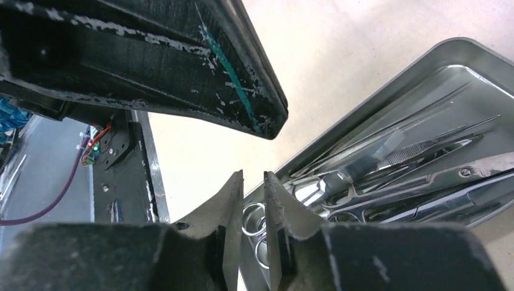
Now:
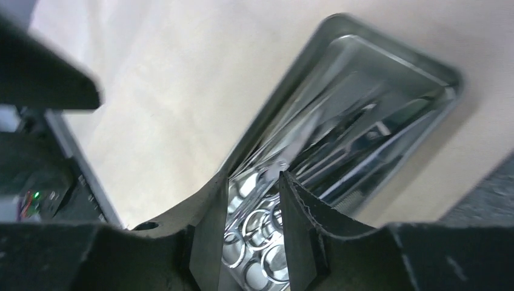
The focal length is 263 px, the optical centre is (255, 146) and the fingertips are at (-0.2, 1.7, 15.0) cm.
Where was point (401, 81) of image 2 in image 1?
[511, 123]
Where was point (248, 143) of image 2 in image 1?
[319, 148]
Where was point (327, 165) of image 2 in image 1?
[402, 191]
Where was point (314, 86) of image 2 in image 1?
[405, 109]
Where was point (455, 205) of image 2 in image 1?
out of view
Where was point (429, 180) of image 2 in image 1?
out of view
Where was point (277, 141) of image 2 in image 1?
[348, 153]
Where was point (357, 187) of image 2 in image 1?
[433, 220]
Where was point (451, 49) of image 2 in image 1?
out of view
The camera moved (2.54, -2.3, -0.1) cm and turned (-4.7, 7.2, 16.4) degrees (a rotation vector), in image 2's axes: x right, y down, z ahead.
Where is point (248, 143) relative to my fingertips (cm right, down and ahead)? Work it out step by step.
Same point in image 1: (319, 148)
Lens distortion: small
Corrected for the turn = (319, 148) rotated by (4.7, -7.2, -16.4) degrees = (280, 114)
Disparity in x = 280 - 248 = 32 px
Pixels from centre = 280 - 255 = 25 px
Depth = (focal length * move right - pixels from centre * move ahead) / disparity = (263 * 2.54 - 25 * (-0.1)) / 32 = (668.02 - (-2.5)) / 32 = 670.52 / 32 = 21.0 cm
Right of the camera = (x - centre x) * depth / focal length = (248 - 255) * 21.0 / 263 = -0.6 cm
Down from the camera = (y - centre y) * depth / focal length = (143 - 146) * 21.0 / 263 = -0.2 cm
Offset = (right, down, depth) - fingertips = (-0.6, -0.2, 21.0) - (-0.2, 1.7, 15.0) = (-0.4, -1.9, 6.0) cm
Is that point where the fingertips would close? no
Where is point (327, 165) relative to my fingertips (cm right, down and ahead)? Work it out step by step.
Same point in image 1: (402, 191)
Lens distortion: small
Corrected for the turn = (402, 191) rotated by (4.7, -7.2, -16.4) degrees = (364, 131)
Disparity in x = 364 - 327 = 37 px
Pixels from centre = 364 - 255 = 109 px
Depth = (focal length * move right - pixels from centre * move ahead) / disparity = (263 * 2.54 - 109 * (-0.1)) / 37 = (668.02 - (-10.9)) / 37 = 678.92 / 37 = 18.3 cm
Right of the camera = (x - centre x) * depth / focal length = (327 - 255) * 18.3 / 263 = 5.0 cm
Down from the camera = (y - centre y) * depth / focal length = (165 - 146) * 18.3 / 263 = 1.3 cm
Offset = (right, down, depth) - fingertips = (5.0, 1.3, 18.3) - (-0.2, 1.7, 15.0) = (5.2, -0.4, 3.3) cm
Is that point where the fingertips would close? no
